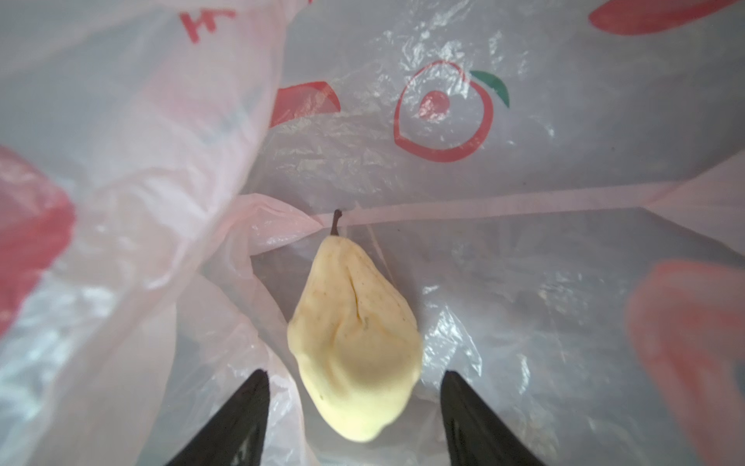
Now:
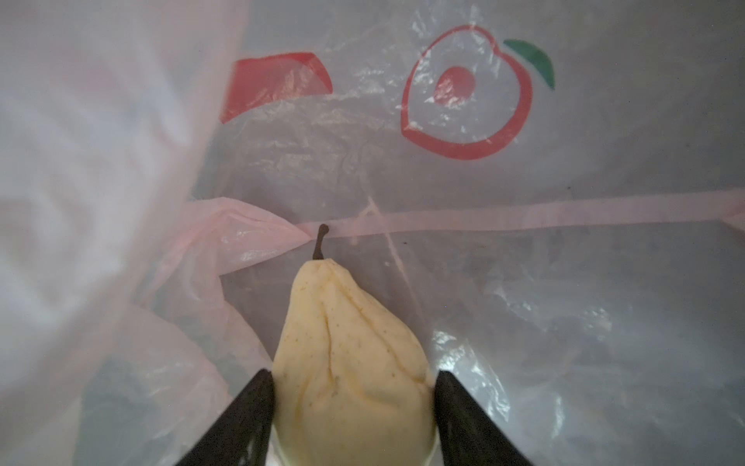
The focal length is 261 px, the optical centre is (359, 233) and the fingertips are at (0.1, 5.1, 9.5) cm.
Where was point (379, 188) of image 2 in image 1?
[377, 186]
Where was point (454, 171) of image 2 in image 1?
[435, 171]
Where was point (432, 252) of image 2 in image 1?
[420, 236]
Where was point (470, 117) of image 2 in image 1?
[446, 129]
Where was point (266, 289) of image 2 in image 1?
[287, 269]
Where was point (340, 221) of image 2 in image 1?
[347, 212]
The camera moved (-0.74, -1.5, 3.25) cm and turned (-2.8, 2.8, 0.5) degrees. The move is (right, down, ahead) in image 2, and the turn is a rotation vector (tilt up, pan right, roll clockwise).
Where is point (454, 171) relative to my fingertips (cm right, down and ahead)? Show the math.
Same point in image 1: (435, 171)
Lens distortion: small
Corrected for the turn = (435, 171) rotated by (2.8, -2.8, -0.5) degrees = (422, 158)
Parallax in x = 422 − 454 = -32 px
Pixels from centre = 422 − 359 = 63 px
Depth = (focal length × move right − pixels from centre × move ahead) ÷ parallax = (261 × (-0.74) − 63 × 3.25) ÷ (-32) = (-193.14 − 204.75) ÷ (-32) = -397.89 ÷ (-32) = 12.4 cm
Right of the camera ≈ 4.5 cm
Down from the camera ≈ -2.7 cm
Offset = (right, down, depth) − fingertips = (4.5, -2.7, 12.4) − (0.1, 5.1, 9.5) = (4.4, -7.8, 2.9) cm
Would closing now pinch that exact spot? no
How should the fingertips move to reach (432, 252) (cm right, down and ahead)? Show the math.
Same point in image 1: (420, 236)
Lens distortion: small
Corrected for the turn = (420, 236) rotated by (2.8, -2.8, -0.5) degrees = (407, 223)
Parallax in y = 223 − 252 = -29 px
Pixels from centre = 223 − 233 = -10 px
Depth = (focal length × move down − pixels from centre × move ahead) ÷ parallax = (261 × (-1.5) − (-10) × 3.25) ÷ (-29) = (-391.5 − (-32.5)) ÷ (-29) = -359 ÷ (-29) = 12.4 cm
Right of the camera = (x − centre x) × depth ÷ focal length = (432 − 359) × 12.4 ÷ 261 = 3.5 cm
Down from the camera = (y − centre y) × depth ÷ focal length = (252 − 233) × 12.4 ÷ 261 = 0.9 cm
Offset = (right, down, depth) − fingertips = (3.5, 0.9, 12.4) − (0.1, 5.1, 9.5) = (3.4, -4.2, 2.9) cm
Would closing now pinch that exact spot? no
